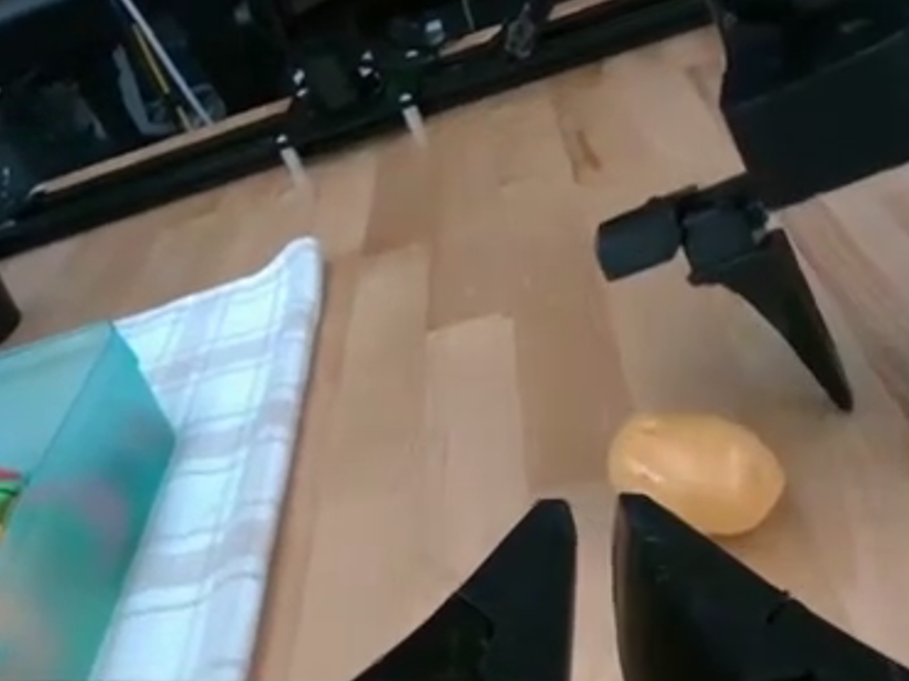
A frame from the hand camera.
Determine the left-right offset of the tan potato at (689, 460) from the fingertips.
0.047 m to the right
How deep is the tan potato at (689, 460) relative to the fingertips, in the gripper's pointing direction?
0.138 m
